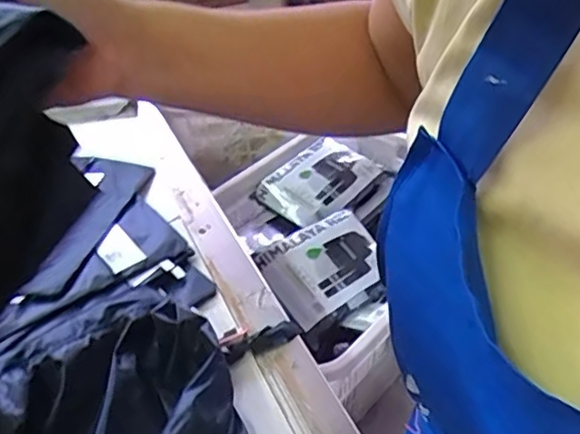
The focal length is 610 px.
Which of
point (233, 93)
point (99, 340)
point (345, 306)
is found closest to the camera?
point (233, 93)

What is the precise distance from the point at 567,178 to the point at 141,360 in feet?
1.442

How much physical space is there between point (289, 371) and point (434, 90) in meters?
0.381

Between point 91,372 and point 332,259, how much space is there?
39.90 inches

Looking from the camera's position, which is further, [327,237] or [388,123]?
[327,237]

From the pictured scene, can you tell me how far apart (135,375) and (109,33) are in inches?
11.88

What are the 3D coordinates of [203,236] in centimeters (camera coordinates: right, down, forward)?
(-10.6, 2.4, 75.1)

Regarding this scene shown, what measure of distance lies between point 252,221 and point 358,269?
1.216ft

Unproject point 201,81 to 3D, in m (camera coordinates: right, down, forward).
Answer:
(-0.057, -0.088, 0.396)

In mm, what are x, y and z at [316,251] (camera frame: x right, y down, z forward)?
(67, 85, 1523)

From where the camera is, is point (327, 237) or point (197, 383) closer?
point (197, 383)

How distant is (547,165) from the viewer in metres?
0.208

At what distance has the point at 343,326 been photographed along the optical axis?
140.0 cm

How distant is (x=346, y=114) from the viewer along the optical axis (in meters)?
0.458

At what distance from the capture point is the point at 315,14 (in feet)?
1.443

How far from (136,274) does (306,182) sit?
3.591 feet

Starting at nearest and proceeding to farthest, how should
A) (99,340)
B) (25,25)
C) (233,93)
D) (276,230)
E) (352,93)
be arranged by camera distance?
(25,25), (233,93), (352,93), (99,340), (276,230)

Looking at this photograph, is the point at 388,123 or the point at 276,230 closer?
the point at 388,123

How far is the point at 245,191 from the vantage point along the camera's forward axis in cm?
175.1

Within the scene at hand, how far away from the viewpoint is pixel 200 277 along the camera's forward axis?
2.223 feet

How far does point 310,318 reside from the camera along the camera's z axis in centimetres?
140.1

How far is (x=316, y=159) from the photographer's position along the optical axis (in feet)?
5.923

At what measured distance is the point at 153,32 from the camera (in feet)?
1.222
